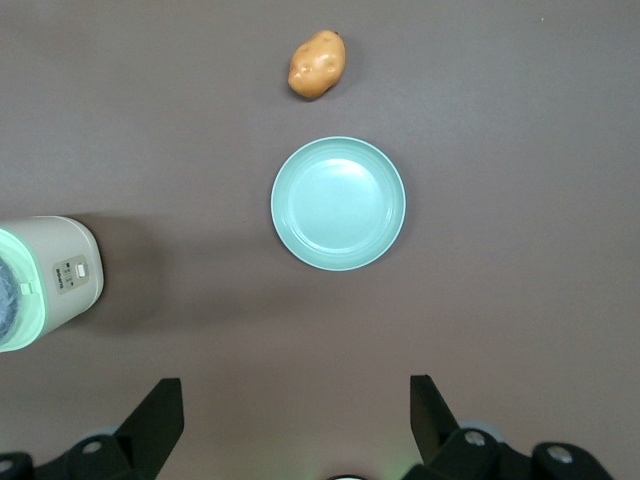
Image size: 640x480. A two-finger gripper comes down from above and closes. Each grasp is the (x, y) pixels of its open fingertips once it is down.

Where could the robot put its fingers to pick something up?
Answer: [[299, 42], [336, 93]]

